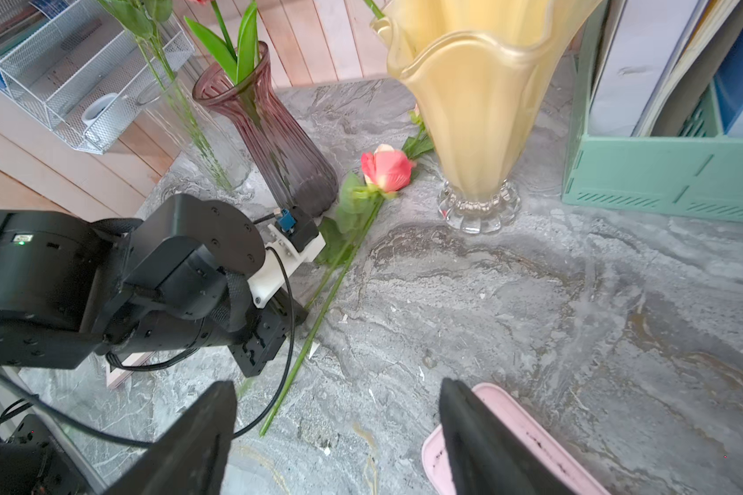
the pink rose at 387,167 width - 6.9 cm
